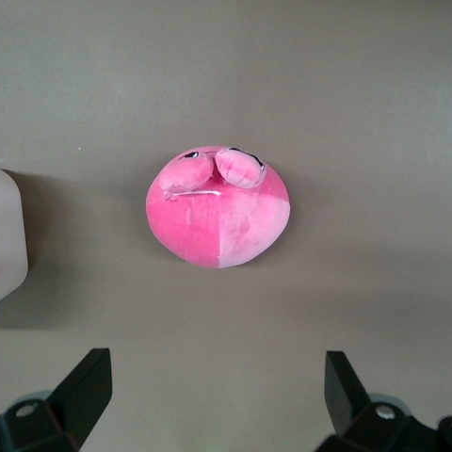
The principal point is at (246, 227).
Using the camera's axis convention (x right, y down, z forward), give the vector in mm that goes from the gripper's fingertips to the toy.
-21, -71, 241
